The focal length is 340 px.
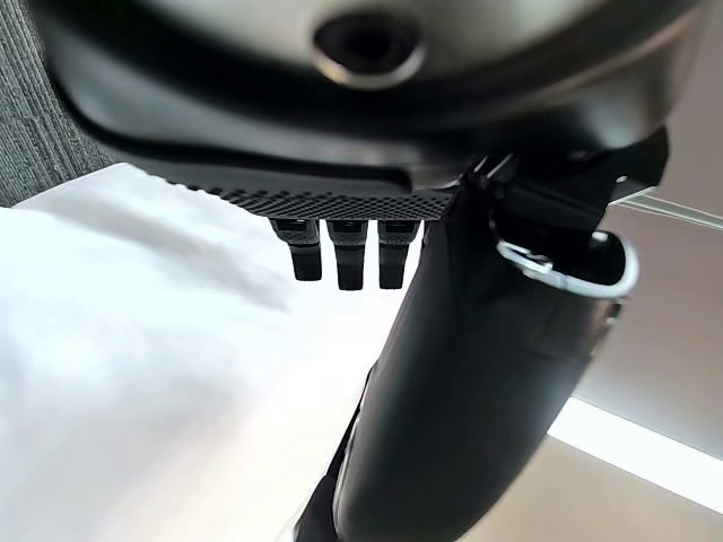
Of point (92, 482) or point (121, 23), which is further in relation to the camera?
point (92, 482)

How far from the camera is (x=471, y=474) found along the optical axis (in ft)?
0.22

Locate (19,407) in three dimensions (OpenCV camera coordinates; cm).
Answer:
(-16.4, 5.6, 15.3)

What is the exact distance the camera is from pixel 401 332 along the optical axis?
7.1 cm

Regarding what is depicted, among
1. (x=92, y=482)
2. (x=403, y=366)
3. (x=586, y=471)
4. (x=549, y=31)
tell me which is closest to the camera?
(x=549, y=31)

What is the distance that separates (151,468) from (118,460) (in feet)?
0.05

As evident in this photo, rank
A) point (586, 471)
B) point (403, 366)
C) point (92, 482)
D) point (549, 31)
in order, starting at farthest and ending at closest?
point (586, 471) → point (92, 482) → point (403, 366) → point (549, 31)

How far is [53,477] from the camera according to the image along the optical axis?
0.15m

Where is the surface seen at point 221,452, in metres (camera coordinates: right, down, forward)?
(-0.090, 0.097, 0.197)

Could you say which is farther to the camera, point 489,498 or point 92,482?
point 92,482

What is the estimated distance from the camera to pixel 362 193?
0.06 m

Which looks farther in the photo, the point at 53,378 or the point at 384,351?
the point at 53,378

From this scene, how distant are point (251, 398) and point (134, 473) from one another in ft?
0.21

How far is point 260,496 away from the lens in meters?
0.24

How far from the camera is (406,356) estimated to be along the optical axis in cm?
6.8

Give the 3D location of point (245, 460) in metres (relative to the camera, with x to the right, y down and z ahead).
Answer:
(-0.085, 0.112, 0.218)

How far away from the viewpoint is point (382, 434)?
0.244ft

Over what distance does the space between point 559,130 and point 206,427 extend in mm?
211

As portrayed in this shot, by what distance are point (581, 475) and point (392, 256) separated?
926 millimetres

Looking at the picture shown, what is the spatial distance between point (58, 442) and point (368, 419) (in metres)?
0.17

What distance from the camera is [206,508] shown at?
194 millimetres

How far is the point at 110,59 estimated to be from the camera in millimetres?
40
